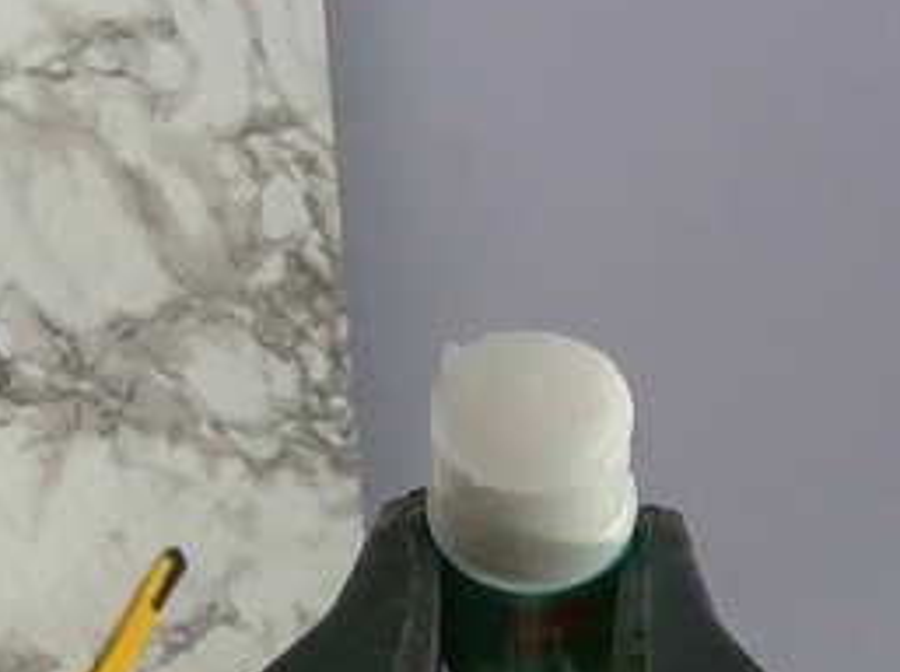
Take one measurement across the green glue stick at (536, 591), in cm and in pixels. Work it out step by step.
Real size ~ 1.4 cm
Edges: (442, 591), (614, 591)
Apparent size = 614 - 442 = 172 px
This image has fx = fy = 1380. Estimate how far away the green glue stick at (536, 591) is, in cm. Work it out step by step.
Depth = focal length * real size / apparent size = 1380 * 1.4 / 172 = 11.2 cm
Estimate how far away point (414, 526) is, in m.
0.129
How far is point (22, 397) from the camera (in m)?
0.588
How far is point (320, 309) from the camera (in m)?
0.854
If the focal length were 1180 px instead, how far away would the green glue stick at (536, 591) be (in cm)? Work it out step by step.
Depth = focal length * real size / apparent size = 1180 * 1.4 / 172 = 9.6 cm
